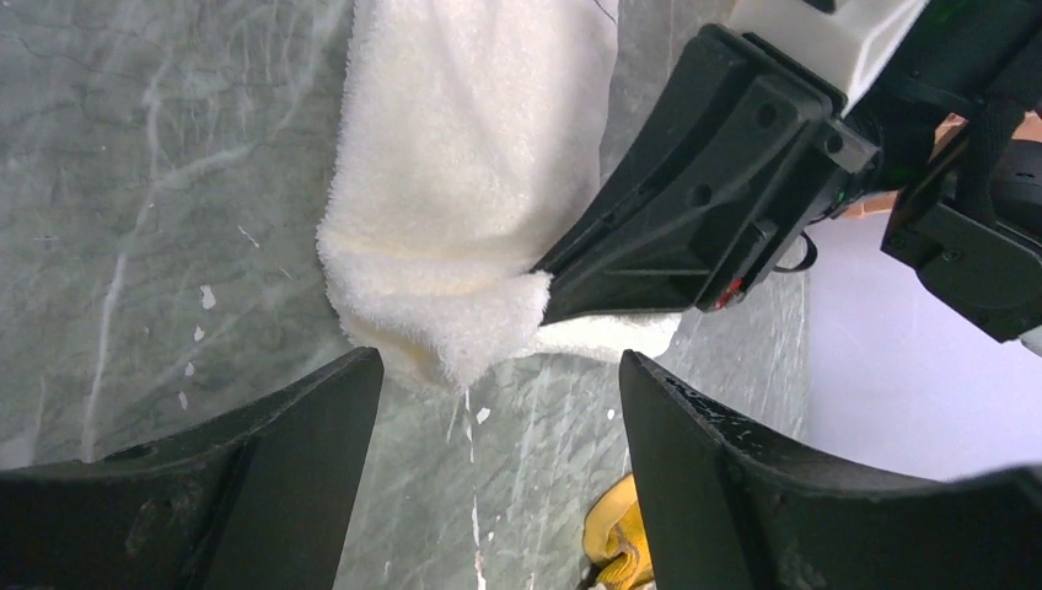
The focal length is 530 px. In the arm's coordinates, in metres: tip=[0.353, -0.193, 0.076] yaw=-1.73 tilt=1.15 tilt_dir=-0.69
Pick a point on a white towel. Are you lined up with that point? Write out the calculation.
White towel: at (476, 111)
Spot straight below the gripper: (396, 350)
Gap right in the picture ≈ 0.033 m
Gap up in the picture ≈ 0.090 m
Picture right, in the arm's axes = (cos(yaw), sin(yaw)) = (cos(-1.73), sin(-1.73)) = (-0.159, -0.987)
Picture up, in the arm's axes = (-sin(yaw), cos(yaw)) = (0.987, -0.159)
Move = gap right × picture right + gap up × picture up = 0.033 × (-0.159, -0.987) + 0.090 × (0.987, -0.159) = (0.084, -0.047) m
New position = tip + move = (0.353, -0.193) + (0.084, -0.047) = (0.437, -0.240) m
Length of the move = √(0.084² + (-0.047)²) = 0.096 m
Lined up (within 0.02 m)? 0.096 ≥ 0.02, so no
